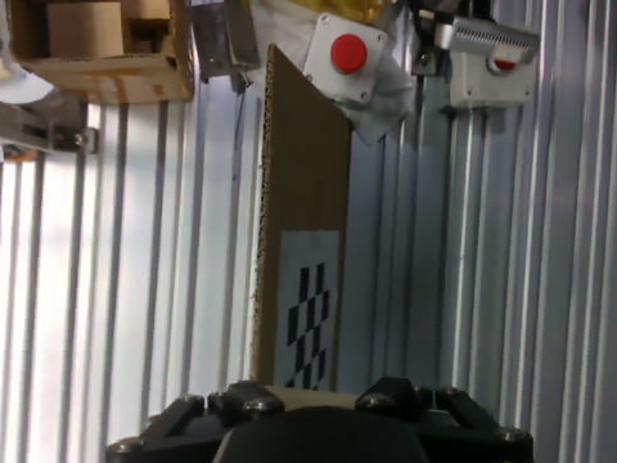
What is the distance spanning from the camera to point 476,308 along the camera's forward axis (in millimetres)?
668

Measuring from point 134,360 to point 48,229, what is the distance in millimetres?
164

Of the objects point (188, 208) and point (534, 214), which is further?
point (534, 214)

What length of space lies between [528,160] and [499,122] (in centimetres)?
5.6

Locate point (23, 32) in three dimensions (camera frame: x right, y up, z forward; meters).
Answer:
(-0.219, 0.153, 0.458)

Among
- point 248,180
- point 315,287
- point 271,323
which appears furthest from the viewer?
point 248,180

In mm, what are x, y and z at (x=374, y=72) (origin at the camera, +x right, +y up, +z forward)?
(66, 158, 573)

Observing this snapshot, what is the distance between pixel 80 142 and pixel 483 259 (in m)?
0.457

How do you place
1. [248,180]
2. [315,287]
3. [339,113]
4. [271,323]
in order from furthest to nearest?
[248,180], [339,113], [315,287], [271,323]

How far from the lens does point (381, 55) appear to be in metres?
0.628

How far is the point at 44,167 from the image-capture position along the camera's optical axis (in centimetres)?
61.3

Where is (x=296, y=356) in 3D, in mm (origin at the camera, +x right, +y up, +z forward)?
(-10, -103, 478)

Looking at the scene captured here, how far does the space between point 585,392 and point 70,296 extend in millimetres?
596

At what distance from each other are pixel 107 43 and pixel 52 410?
381 millimetres

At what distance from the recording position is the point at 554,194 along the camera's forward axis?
673mm

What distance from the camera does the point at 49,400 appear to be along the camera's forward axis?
2.038 ft

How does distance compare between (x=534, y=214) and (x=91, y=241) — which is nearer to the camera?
(x=91, y=241)

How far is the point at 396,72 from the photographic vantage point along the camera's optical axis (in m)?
0.632

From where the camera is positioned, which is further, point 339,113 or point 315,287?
point 339,113

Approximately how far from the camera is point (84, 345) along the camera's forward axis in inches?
24.55

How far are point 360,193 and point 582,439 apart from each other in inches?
15.65

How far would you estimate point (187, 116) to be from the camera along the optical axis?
24.66 inches

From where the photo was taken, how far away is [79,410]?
0.625m
